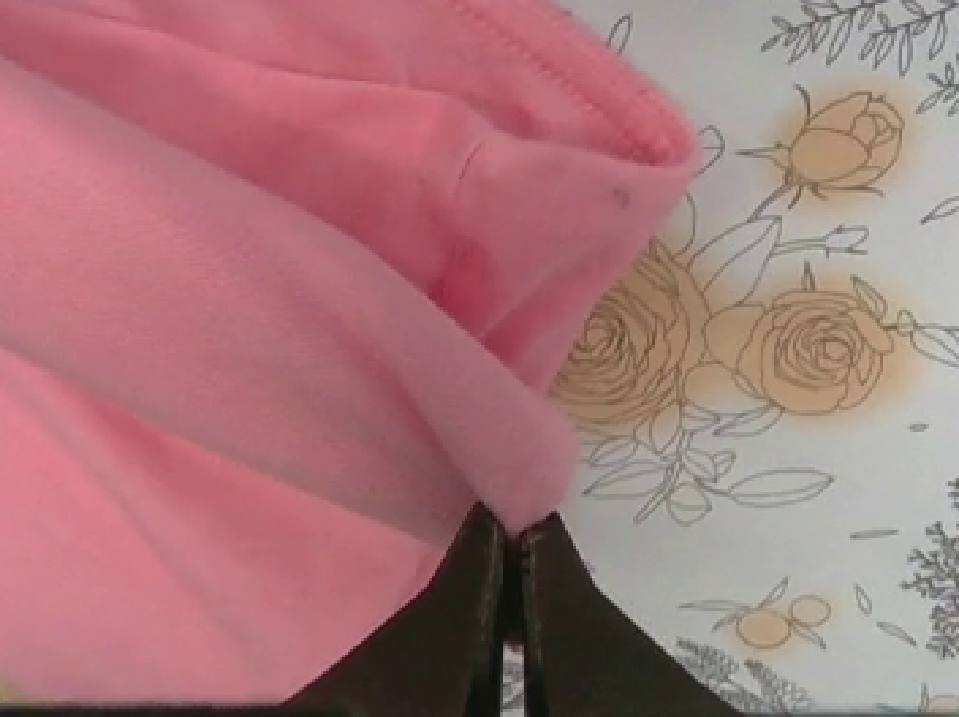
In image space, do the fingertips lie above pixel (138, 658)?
Yes
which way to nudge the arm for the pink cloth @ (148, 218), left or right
Left
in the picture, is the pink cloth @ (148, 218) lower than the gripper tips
No
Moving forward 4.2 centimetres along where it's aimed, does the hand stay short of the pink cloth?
No
